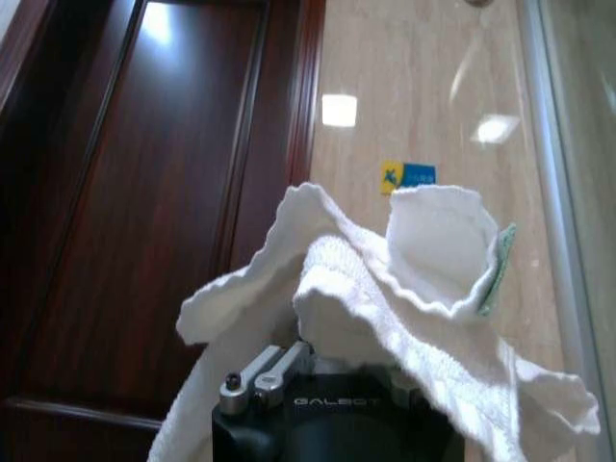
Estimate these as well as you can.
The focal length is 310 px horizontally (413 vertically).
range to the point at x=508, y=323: 52 centimeters
